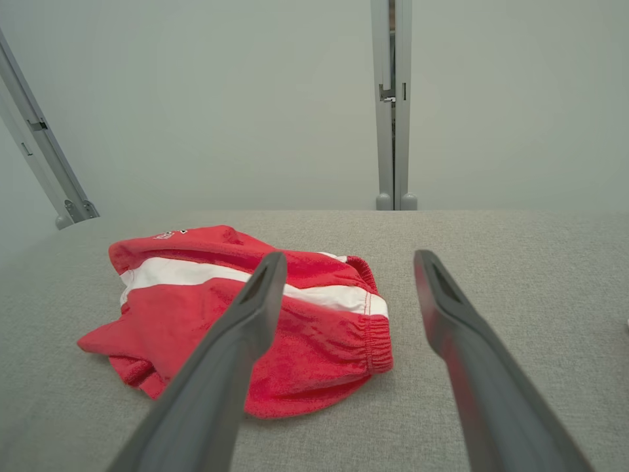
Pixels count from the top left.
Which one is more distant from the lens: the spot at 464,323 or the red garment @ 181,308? the red garment @ 181,308
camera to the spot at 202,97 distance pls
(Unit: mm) approx. 829 mm
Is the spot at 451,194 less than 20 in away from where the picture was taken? no
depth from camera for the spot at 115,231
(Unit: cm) approx. 55.7 cm
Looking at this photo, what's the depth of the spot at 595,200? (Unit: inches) approx. 27.8 in
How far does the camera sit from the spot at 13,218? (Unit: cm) approx. 88.2 cm
